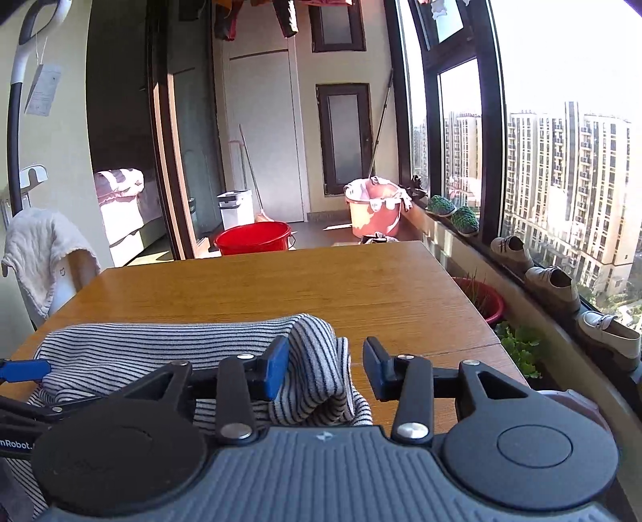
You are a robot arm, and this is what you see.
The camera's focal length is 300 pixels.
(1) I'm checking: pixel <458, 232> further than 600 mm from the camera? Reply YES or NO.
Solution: YES
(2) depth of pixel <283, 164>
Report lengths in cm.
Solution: 234.1 cm
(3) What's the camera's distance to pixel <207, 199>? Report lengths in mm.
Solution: 2214 mm
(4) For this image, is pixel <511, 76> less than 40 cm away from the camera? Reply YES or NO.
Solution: NO
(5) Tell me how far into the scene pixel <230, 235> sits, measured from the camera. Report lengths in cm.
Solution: 132.3 cm
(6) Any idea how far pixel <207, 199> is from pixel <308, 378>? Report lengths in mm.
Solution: 2356 mm
